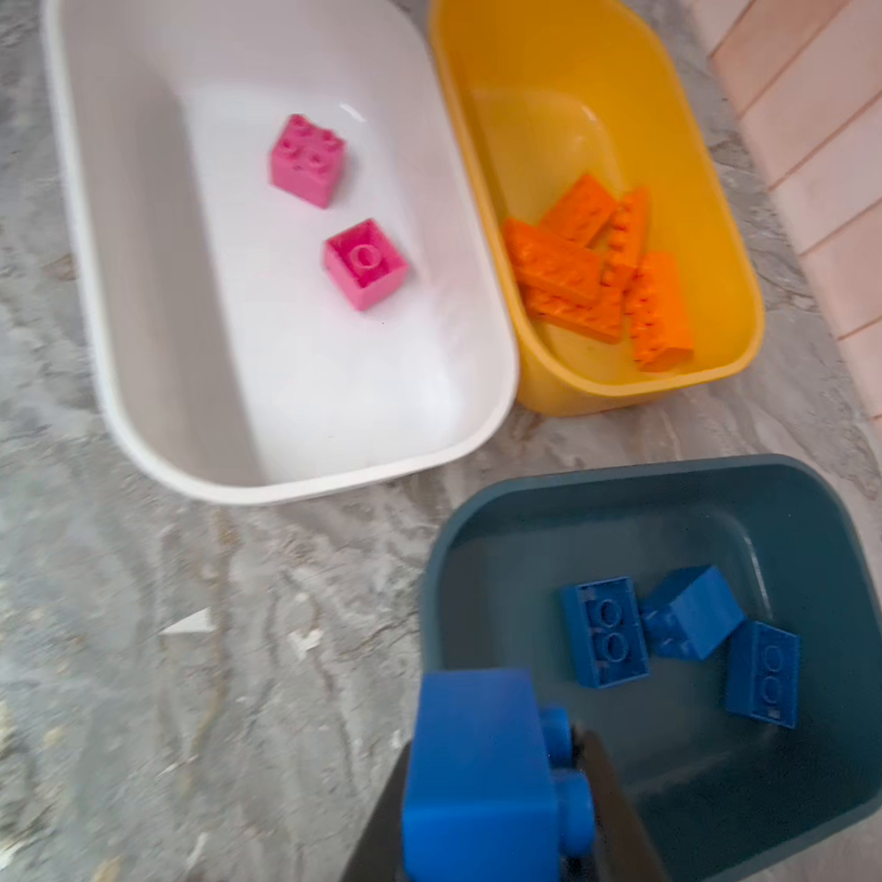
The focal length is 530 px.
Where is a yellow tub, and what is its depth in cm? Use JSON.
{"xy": [558, 76], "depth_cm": 36.6}
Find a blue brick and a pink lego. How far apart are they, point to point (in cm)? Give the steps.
Blue brick: pixel (600, 609), depth: about 28.2 cm
Pink lego: pixel (311, 149), depth: about 28.6 cm
Difference in the image plane: about 27.9 cm
Depth difference = 28.6 - 28.2 = 0.4 cm
Distance = sqrt(difference in the image plane^2 + depth difference^2) = sqrt(27.9^2 + 0.4^2) = 27.9 cm
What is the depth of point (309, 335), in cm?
28.0
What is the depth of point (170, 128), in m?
0.28
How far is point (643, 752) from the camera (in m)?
0.28
